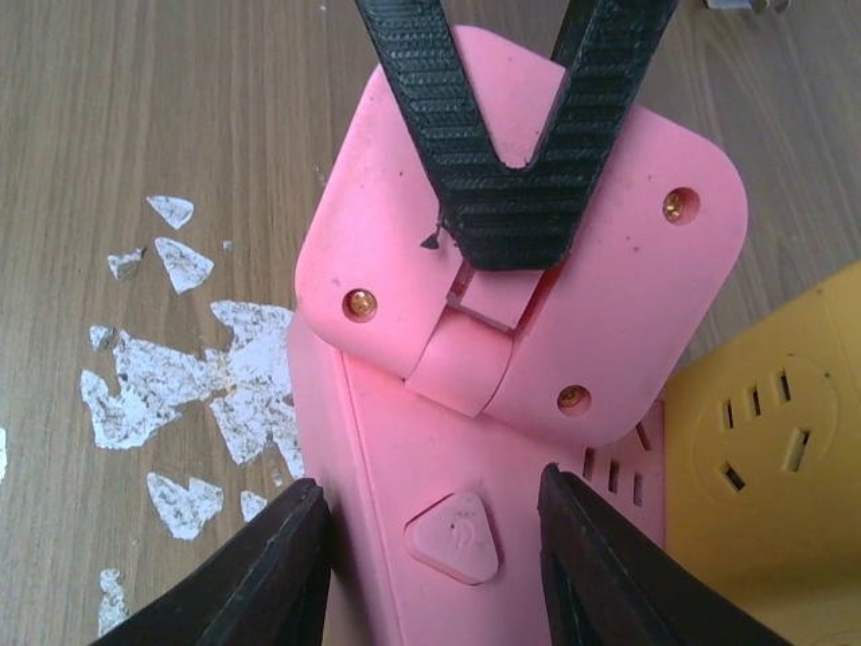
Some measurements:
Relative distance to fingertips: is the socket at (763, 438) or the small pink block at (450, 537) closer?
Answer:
The small pink block
